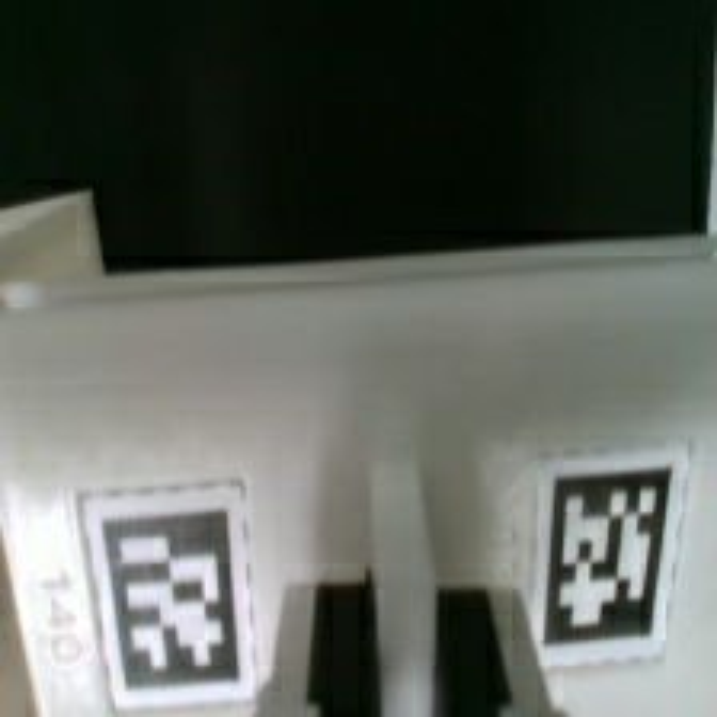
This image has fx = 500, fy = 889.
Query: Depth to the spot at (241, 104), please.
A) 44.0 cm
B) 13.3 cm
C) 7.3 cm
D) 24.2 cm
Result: B
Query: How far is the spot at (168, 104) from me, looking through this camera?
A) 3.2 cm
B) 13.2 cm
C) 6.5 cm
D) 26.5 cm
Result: B
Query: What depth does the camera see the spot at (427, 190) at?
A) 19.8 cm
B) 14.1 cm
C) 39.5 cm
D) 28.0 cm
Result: B
